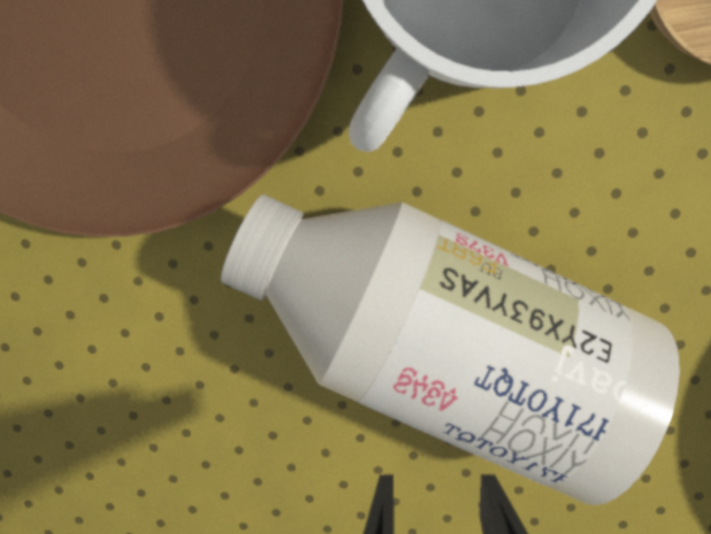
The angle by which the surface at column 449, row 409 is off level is 21 degrees.
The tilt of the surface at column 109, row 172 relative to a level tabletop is 19 degrees.
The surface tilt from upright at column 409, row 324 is 76 degrees.
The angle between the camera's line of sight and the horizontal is 74 degrees.
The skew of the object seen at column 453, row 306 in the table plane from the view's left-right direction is 24 degrees.
